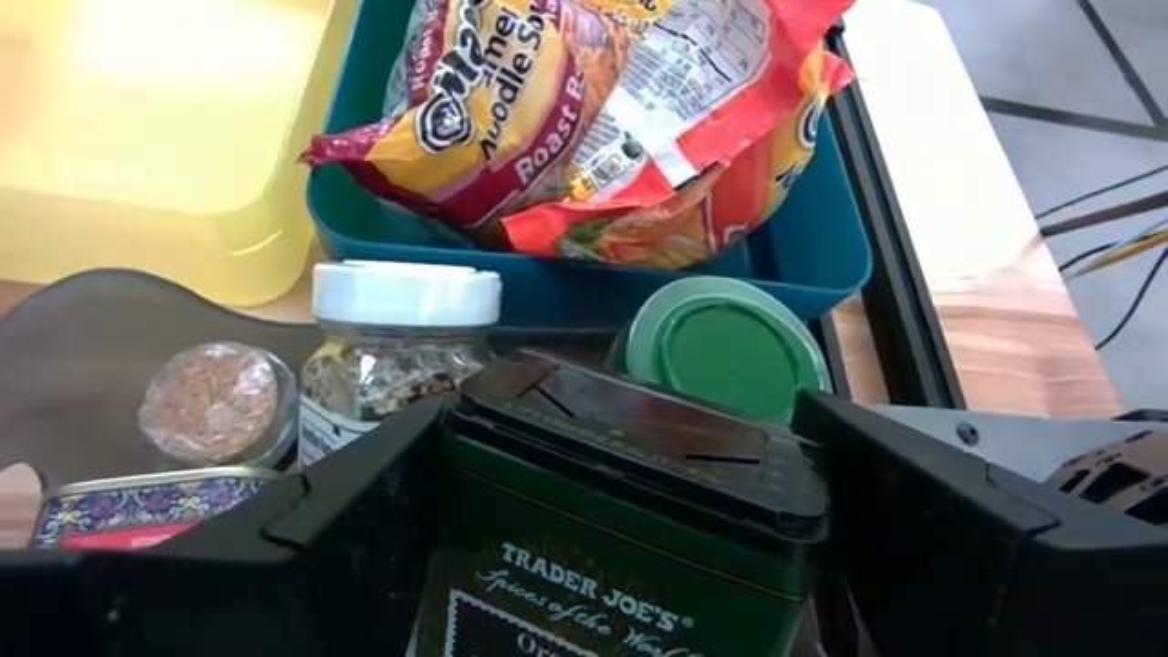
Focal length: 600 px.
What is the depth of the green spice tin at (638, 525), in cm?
8.2
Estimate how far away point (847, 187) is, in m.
0.220
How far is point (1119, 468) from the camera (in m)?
0.141
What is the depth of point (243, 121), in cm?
26.1
